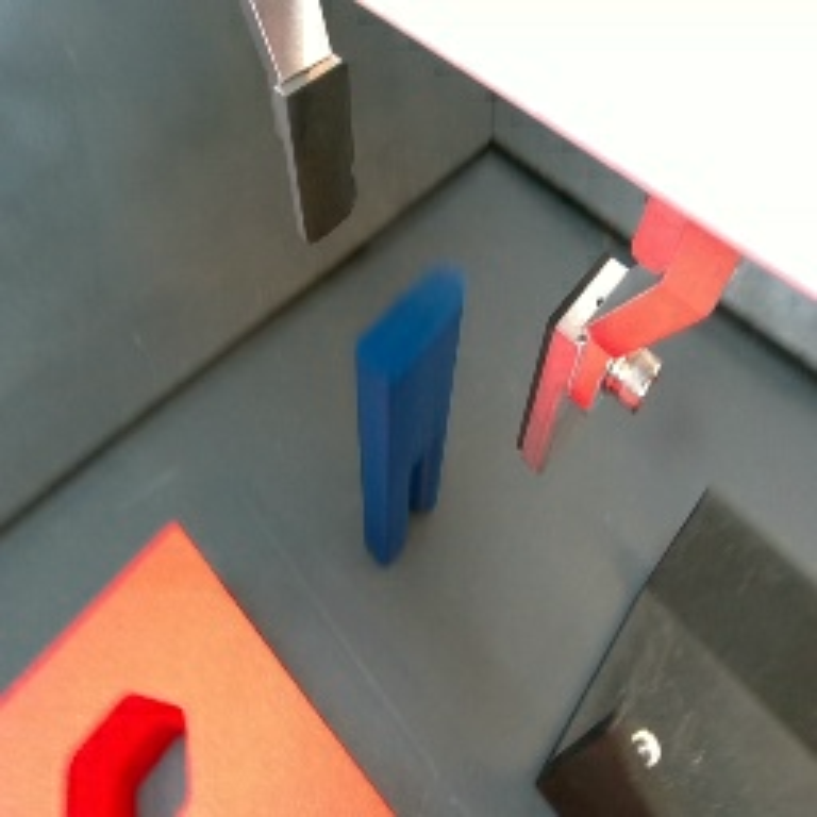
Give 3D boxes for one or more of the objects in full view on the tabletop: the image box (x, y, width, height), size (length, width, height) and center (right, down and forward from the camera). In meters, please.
blue plastic block: [357, 268, 106, 297], [0.040, 0.015, 0.100], [0.000, 0.011, 0.188] m

